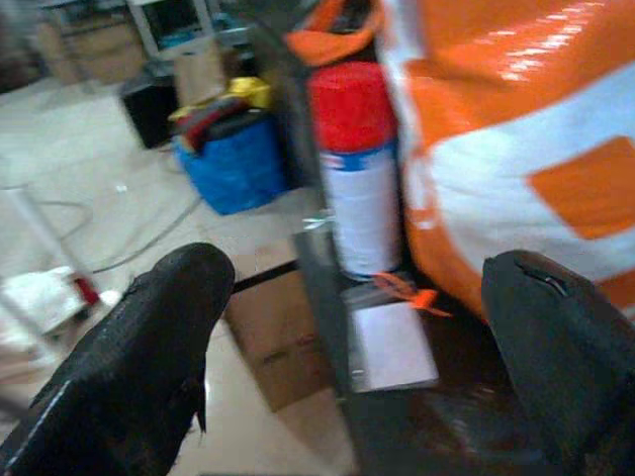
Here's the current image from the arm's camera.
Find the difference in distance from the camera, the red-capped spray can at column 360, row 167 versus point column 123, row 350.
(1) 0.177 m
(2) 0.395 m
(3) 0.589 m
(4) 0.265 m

4

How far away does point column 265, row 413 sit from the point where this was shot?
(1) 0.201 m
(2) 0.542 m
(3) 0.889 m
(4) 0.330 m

3

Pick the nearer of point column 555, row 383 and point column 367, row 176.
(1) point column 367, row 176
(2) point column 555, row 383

2

